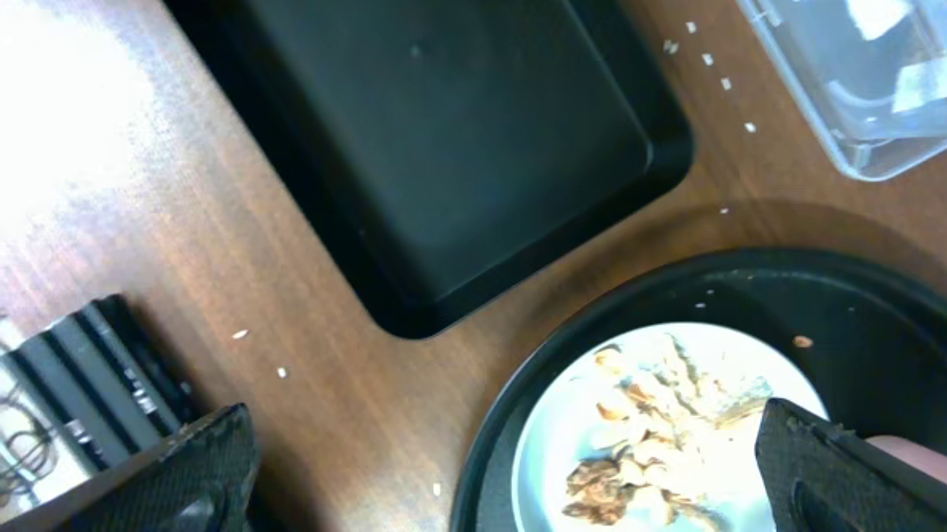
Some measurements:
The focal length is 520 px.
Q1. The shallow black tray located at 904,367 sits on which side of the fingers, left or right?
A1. right

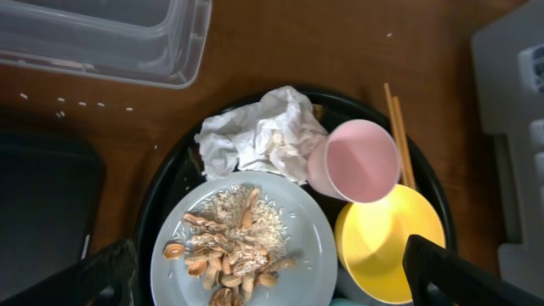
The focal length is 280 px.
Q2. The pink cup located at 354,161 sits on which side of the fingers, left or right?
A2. right

